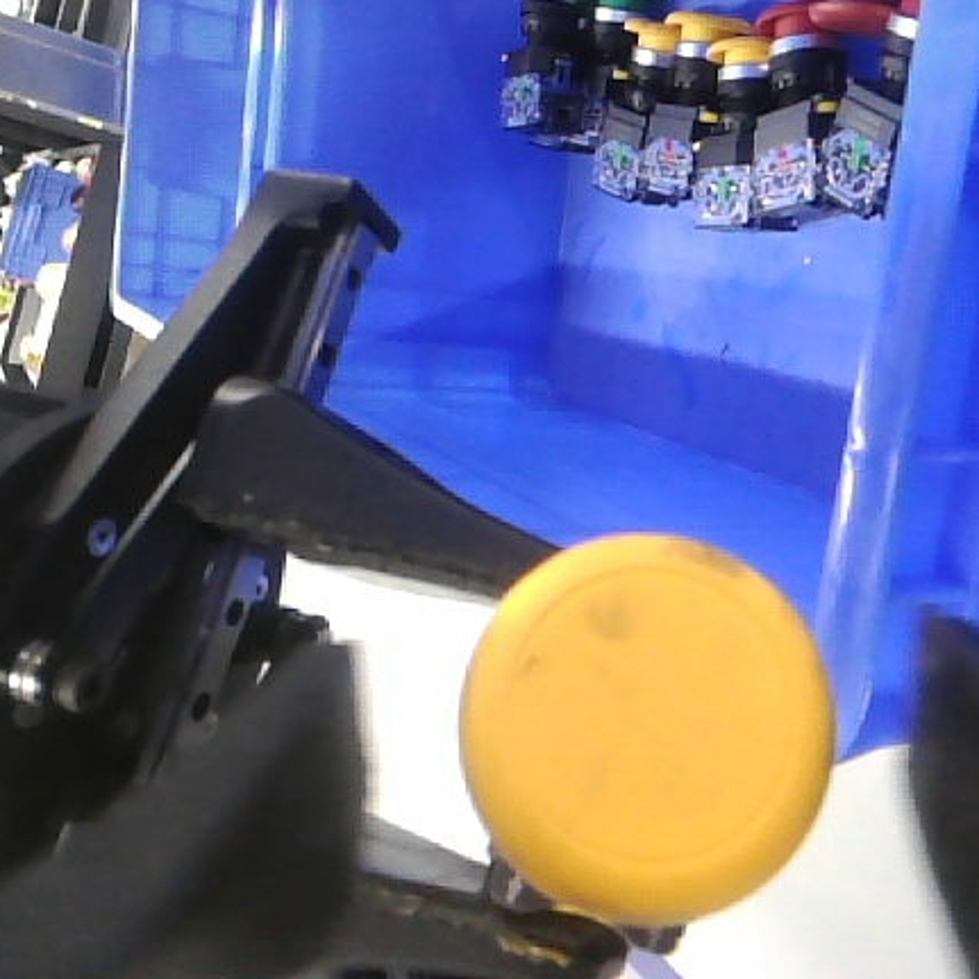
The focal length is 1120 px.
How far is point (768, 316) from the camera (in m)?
0.465
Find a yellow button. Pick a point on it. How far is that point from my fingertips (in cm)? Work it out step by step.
Where the fingertips would meet: pixel (641, 714), depth ≈ 11.7 cm
Yellow button: pixel (648, 716), depth ≈ 11.1 cm
Forward = object depth - fingertip depth = 11.1 - 11.7 = -0.6 cm
Right of the fingertips ≈ 0.1 cm
Down from the fingertips ≈ -0.1 cm
Total distance = √(forward² + right² + down²) = √((-0.6)² + 0.1² + (-0.1)²) = 0.6 cm
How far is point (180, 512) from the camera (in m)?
0.174
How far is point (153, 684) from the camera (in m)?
0.172
